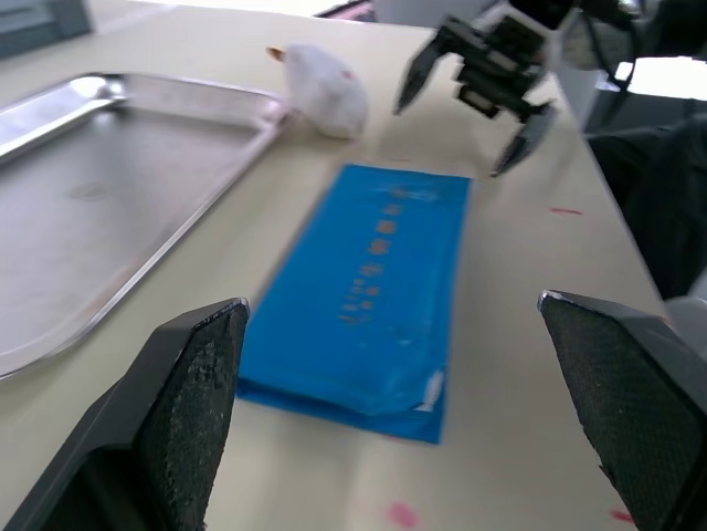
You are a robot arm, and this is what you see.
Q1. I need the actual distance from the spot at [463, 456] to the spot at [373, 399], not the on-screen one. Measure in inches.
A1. 1.7 inches.

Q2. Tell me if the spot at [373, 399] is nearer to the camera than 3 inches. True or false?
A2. False.

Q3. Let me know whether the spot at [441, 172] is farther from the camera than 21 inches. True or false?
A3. False.

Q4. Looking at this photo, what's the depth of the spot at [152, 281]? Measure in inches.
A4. 8.7 inches.

